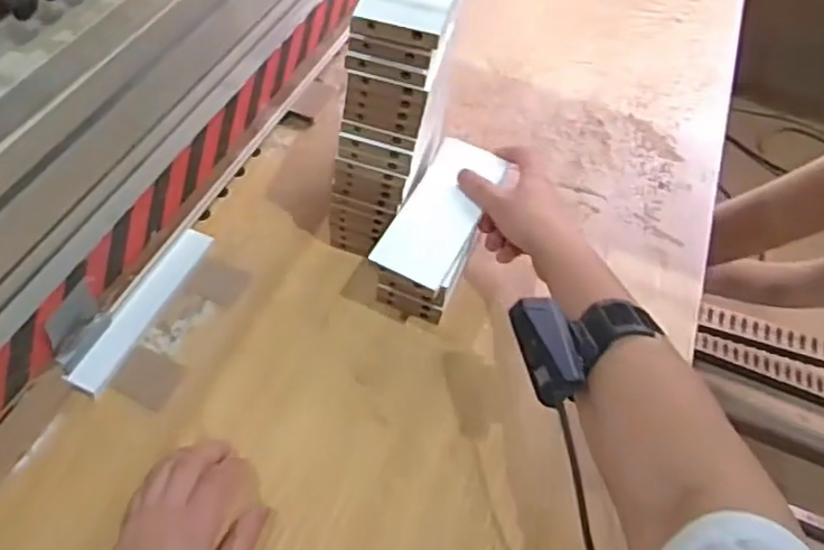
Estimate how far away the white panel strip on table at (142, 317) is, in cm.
60.9
